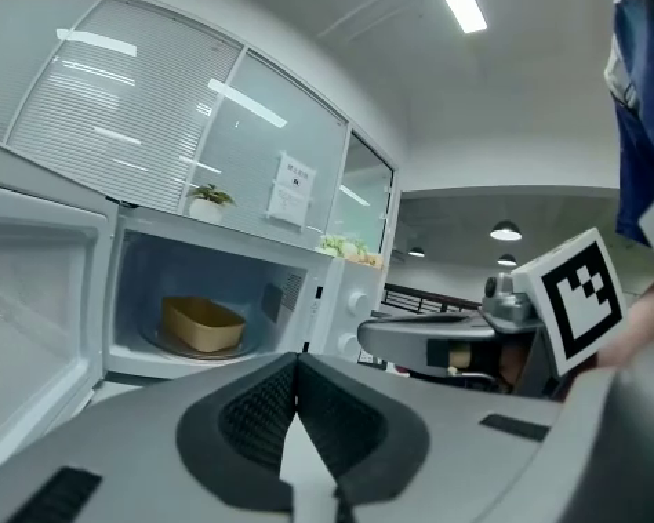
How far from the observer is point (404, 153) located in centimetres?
258.0

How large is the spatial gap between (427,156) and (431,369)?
2.950 metres

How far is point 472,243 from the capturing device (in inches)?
154.89

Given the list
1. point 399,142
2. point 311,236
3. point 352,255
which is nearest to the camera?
point 352,255

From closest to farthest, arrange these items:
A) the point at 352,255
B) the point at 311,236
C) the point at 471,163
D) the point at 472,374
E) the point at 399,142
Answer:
the point at 472,374
the point at 352,255
the point at 311,236
the point at 471,163
the point at 399,142

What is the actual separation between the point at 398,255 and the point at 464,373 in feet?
17.499

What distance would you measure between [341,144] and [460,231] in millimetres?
3626

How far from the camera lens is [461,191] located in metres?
2.188

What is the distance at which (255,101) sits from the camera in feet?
3.744

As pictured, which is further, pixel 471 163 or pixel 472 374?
pixel 471 163

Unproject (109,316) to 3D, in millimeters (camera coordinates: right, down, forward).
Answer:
(-276, 76, 178)

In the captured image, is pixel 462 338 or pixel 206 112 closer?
pixel 462 338

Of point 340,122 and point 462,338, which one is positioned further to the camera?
point 340,122

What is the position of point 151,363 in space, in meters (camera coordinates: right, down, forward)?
(-0.242, 0.150, 0.214)

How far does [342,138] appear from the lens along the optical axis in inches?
69.38

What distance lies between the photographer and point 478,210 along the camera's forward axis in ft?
11.283

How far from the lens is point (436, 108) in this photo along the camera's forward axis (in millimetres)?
2404

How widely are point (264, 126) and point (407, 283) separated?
4.629 m

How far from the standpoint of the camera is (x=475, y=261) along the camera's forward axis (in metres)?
3.835

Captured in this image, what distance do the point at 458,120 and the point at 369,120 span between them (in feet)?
4.273

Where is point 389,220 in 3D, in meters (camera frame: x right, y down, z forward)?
(0.753, -0.486, 2.451)

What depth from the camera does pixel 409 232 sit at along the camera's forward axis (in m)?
4.936

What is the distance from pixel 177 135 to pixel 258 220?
27.97 inches
